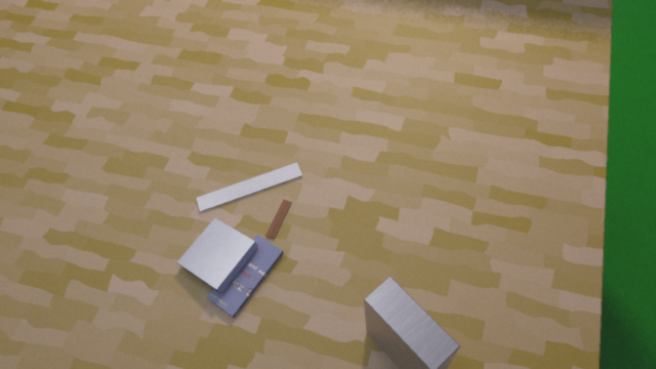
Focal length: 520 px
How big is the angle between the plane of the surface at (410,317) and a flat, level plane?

0°

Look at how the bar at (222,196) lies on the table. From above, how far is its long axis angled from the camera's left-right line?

20°

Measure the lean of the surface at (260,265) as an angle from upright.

90°

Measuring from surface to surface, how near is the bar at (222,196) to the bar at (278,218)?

28 mm

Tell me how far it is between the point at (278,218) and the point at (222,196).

96 mm

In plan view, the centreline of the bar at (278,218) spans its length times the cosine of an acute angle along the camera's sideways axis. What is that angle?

68°

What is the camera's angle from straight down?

30°

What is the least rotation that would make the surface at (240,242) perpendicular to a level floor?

81°

